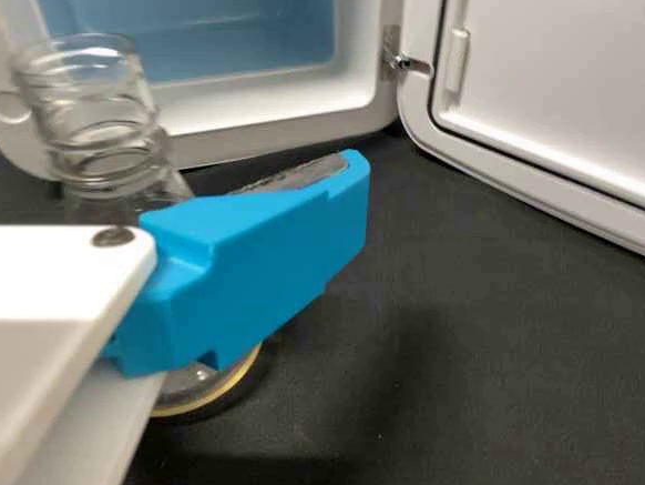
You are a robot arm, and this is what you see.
The camera's distance to the surface at (347, 122) is greater than its distance to the surface at (375, 359) by 12.8 centimeters.
The camera is separated from the surface at (531, 339) by 22.5 centimeters.
Seen from the camera, the surface at (29, 206) lies at a depth of 30.8 centimeters.
Seen from the camera, the surface at (381, 385) lies at a depth of 20.8 centimeters.
The depth of the surface at (386, 462) is 18.4 centimeters.
Relative to the camera, the surface at (367, 388) sits at a depth of 20.7 centimeters.
